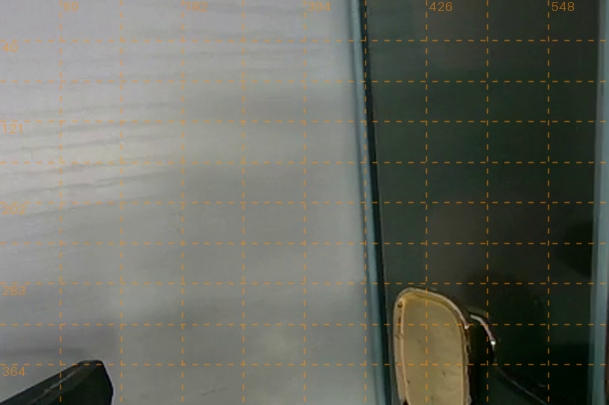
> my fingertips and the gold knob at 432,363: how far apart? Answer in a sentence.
Distance from the claw tips to the gold knob at 432,363 is estimated at 0.036 m.
